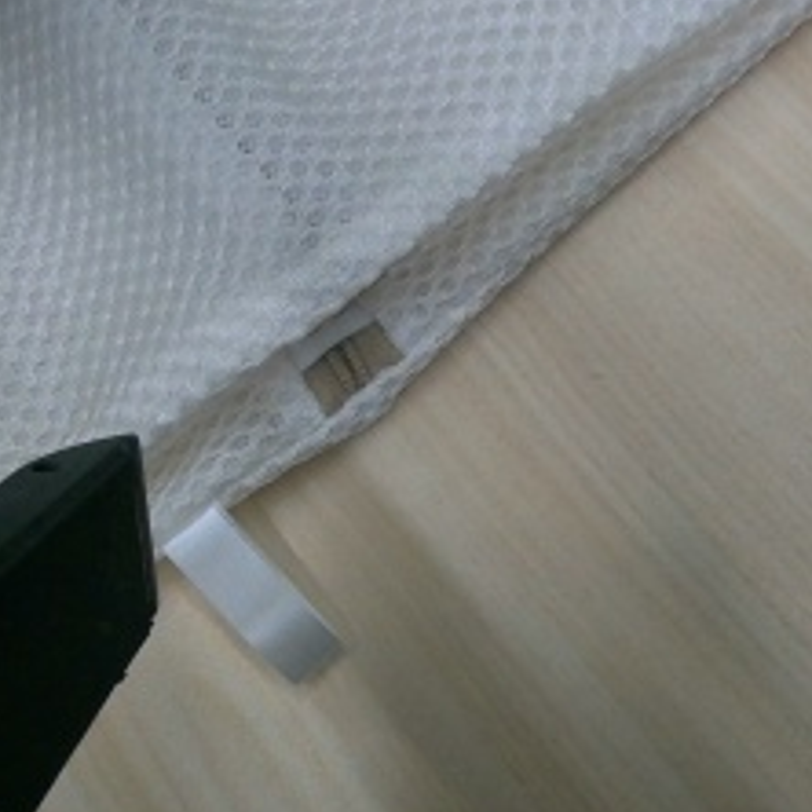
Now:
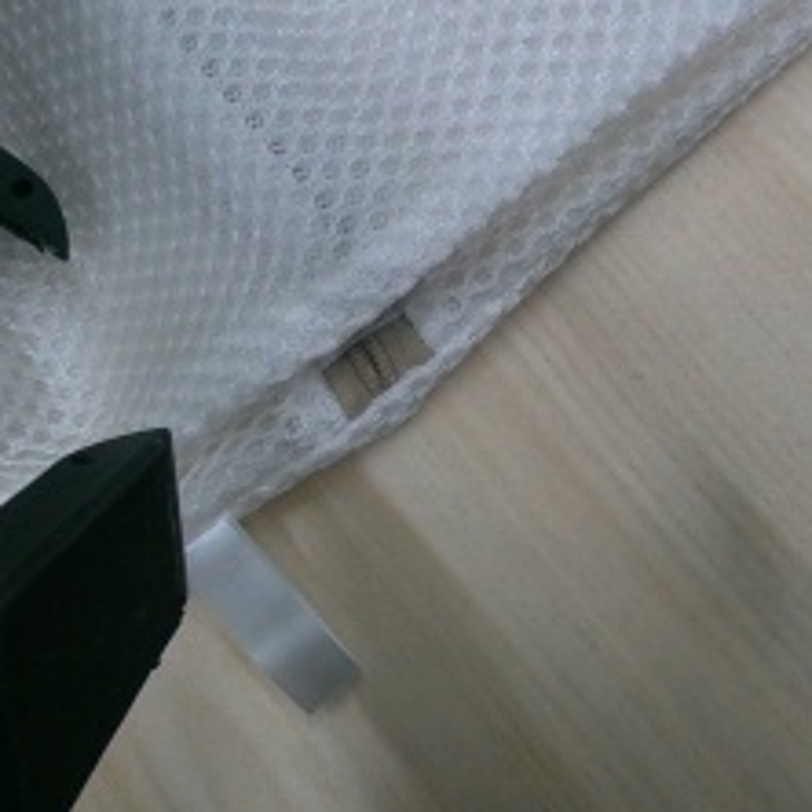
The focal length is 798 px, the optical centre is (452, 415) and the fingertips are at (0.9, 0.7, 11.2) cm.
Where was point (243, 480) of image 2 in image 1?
[229, 473]
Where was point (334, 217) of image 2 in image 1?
[302, 212]
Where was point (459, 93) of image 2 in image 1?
[419, 101]
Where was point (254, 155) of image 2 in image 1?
[223, 152]
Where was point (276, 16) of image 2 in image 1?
[245, 29]
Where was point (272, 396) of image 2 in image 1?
[246, 385]
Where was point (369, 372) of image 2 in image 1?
[345, 372]
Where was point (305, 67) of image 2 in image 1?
[274, 74]
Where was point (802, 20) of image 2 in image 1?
[732, 54]
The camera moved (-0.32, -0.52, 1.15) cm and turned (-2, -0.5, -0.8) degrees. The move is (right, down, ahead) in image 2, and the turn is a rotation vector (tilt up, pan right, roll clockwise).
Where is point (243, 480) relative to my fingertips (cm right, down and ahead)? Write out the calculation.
In image 1: (229, 473)
Lens distortion: small
Without the rotation = (229, 473) rotated by (2, 0.5, 0.8) degrees = (236, 442)
Parallax in y = 442 − 480 = -38 px
Pixels from centre = 442 − 415 = 27 px
Depth = (focal length × move down − pixels from centre × move ahead) / parallax = (798 × (-0.52) − 27 × 1.15) / (-38) = (-414.96 − 31.05) / (-38) = -446.01 / (-38) = 11.7 cm
Right of the camera = (x − centre x) × depth / focal length = (243 − 452) × 11.7 / 798 = -3.1 cm
Down from the camera = (y − centre y) × depth / focal length = (480 − 415) × 11.7 / 798 = 1.0 cm
From the fingertips = (right, down, depth) − fingertips = (-3.1, 1.0, 11.7) − (0.9, 0.7, 11.2) = (-4.0, 0.3, 0.5) cm
Between the fingers? maybe
